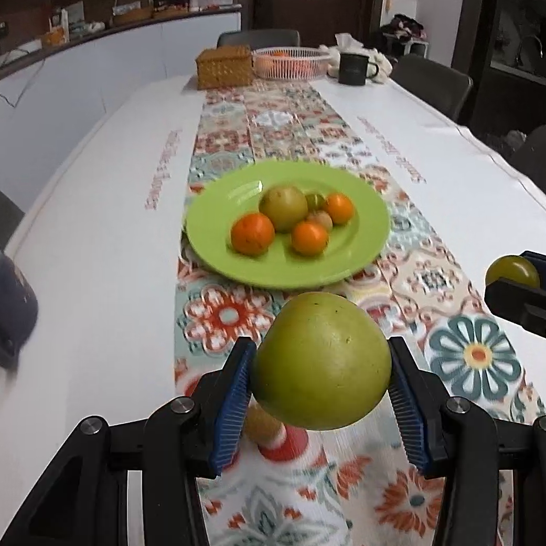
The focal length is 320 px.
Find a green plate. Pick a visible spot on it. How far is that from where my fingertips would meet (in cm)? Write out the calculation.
Where the fingertips would meet: pixel (319, 346), depth ≈ 13.1 cm
Green plate: pixel (228, 197), depth ≈ 36.4 cm
Forward = object depth - fingertip depth = 36.4 - 13.1 = 23.3 cm
Right of the fingertips ≈ -10.7 cm
Down from the fingertips ≈ -11.1 cm
Distance = √(forward² + right² + down²) = √(23.3² + (-10.7)² + (-11.1)²) = 27.9 cm
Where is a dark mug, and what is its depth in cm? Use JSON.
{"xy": [353, 63], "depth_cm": 80.0}
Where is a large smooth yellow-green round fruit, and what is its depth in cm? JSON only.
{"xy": [321, 365], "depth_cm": 9.1}
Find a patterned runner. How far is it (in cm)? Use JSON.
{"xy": [321, 507], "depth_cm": 16.3}
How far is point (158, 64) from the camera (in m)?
1.45
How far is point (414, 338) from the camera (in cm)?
26.1
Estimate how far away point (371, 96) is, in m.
0.78
